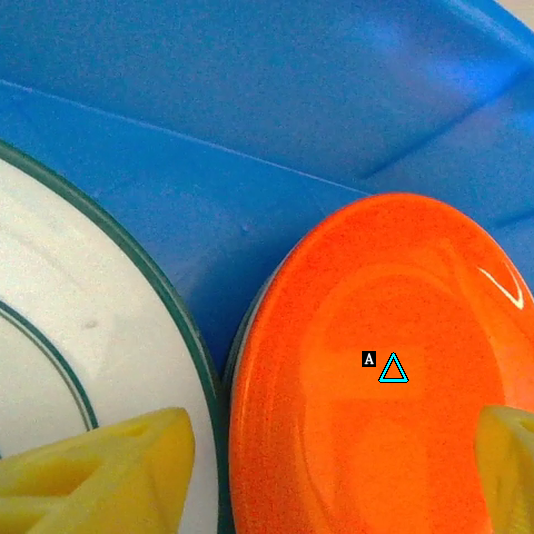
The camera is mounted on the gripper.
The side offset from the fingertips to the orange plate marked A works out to 0.02 meters right.
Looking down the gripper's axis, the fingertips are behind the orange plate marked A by 0.06 meters.
